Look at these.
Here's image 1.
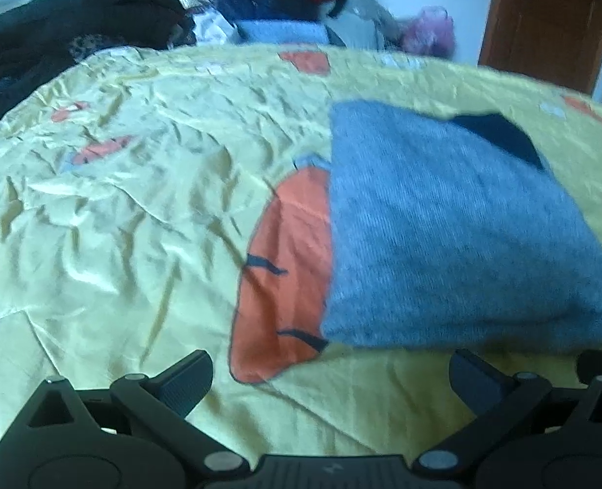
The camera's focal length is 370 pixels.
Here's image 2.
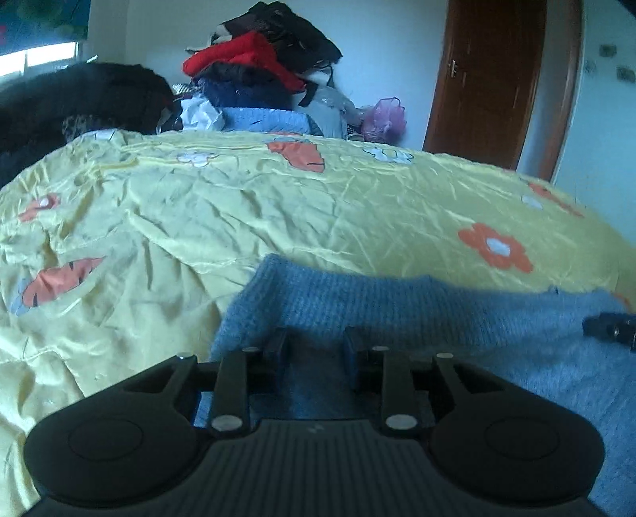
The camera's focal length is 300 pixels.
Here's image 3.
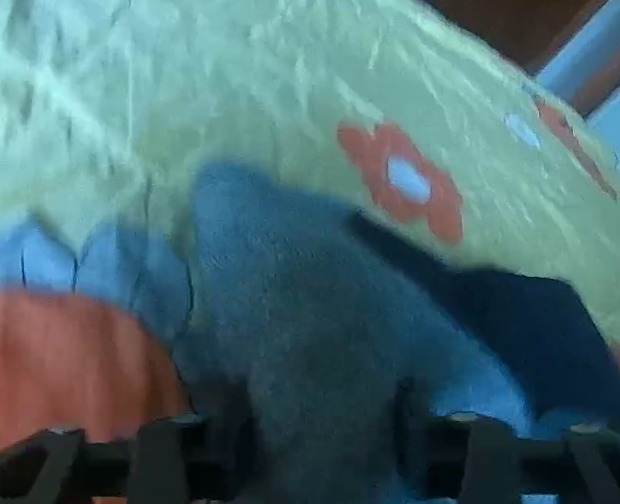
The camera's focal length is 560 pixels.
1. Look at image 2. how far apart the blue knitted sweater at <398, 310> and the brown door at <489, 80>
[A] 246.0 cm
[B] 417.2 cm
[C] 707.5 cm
A
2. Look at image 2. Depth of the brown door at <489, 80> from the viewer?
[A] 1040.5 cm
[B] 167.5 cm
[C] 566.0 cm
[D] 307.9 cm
B
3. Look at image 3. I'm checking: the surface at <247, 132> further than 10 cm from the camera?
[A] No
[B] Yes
B
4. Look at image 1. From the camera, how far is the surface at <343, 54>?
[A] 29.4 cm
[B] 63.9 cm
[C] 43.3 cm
B
